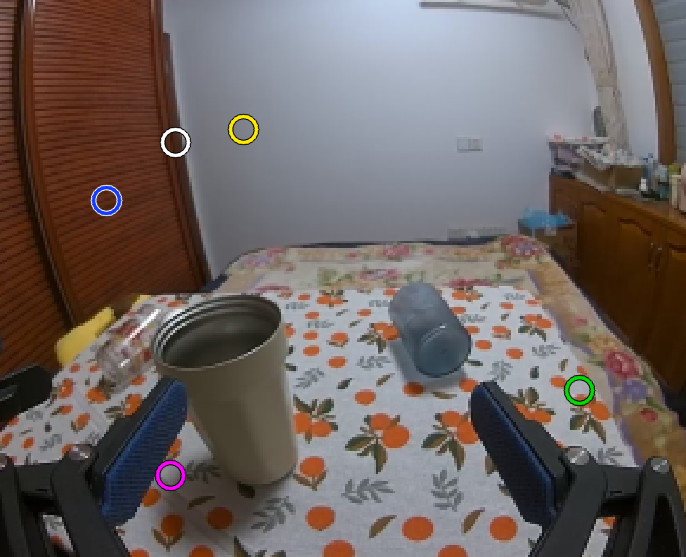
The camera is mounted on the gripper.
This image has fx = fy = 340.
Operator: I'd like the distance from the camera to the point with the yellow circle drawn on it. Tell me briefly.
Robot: 213.6 centimeters, roughly.
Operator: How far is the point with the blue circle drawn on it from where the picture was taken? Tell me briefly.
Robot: It's roughly 90.5 centimeters from the lens.
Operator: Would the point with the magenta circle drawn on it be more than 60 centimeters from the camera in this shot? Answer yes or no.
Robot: no
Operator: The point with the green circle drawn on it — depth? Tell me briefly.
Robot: Close to 27.5 centimeters.
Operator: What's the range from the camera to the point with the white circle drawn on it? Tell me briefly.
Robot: About 127.9 centimeters from the camera.
